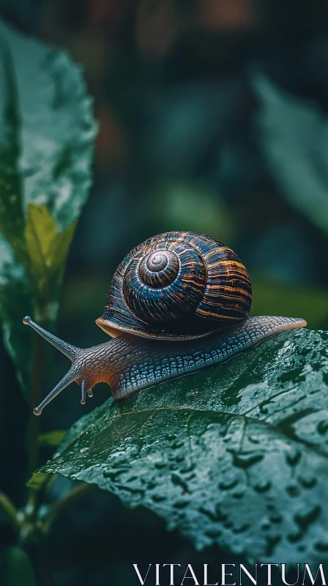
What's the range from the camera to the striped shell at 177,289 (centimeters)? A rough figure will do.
17 cm

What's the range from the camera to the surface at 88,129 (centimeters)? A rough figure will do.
19 cm

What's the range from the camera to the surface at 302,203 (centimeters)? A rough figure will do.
23 cm

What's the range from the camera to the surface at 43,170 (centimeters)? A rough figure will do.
19 cm

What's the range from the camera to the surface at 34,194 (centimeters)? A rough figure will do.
19 cm

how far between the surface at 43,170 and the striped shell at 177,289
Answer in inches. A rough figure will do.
2 in

